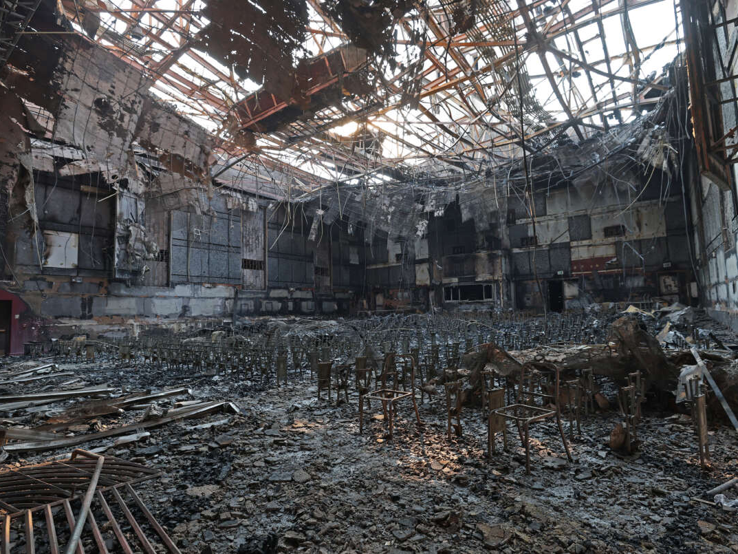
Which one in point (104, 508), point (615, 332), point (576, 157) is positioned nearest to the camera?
point (104, 508)

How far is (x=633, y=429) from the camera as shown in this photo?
4269 millimetres

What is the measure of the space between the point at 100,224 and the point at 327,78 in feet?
57.3

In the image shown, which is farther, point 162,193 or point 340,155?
point 340,155

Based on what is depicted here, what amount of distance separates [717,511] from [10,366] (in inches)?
635

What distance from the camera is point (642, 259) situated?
21521 mm

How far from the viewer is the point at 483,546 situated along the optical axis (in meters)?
2.64

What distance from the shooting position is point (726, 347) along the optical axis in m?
7.24

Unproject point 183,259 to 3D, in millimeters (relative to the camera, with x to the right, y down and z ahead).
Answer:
(-10471, -973, 21224)

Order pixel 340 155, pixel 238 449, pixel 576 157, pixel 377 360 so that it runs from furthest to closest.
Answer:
1. pixel 576 157
2. pixel 340 155
3. pixel 377 360
4. pixel 238 449

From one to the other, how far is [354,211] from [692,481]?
24.0 meters

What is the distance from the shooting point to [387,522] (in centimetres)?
294

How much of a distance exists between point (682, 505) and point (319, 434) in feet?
12.0

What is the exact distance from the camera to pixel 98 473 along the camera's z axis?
134 inches

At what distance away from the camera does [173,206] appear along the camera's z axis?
9873mm

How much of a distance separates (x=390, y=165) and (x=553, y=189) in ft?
42.8

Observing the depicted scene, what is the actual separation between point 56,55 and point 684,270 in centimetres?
2572

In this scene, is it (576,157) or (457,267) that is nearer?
(576,157)

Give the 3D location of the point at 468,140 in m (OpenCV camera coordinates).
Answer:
(4.28, -5.96, 16.89)

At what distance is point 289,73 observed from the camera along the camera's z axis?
186 inches

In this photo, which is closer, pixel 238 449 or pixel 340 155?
pixel 238 449

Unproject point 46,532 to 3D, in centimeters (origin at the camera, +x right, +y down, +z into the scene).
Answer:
(-241, 190, 278)

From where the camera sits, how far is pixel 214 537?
276 centimetres
